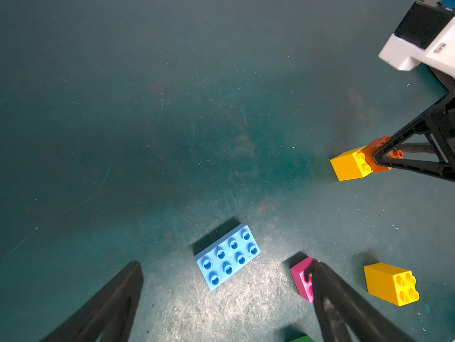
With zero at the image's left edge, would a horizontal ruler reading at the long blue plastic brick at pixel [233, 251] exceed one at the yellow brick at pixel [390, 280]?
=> no
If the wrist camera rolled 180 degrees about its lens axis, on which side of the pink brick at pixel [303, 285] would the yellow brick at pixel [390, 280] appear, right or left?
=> left
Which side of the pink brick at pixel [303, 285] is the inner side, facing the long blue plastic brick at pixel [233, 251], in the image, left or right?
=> left
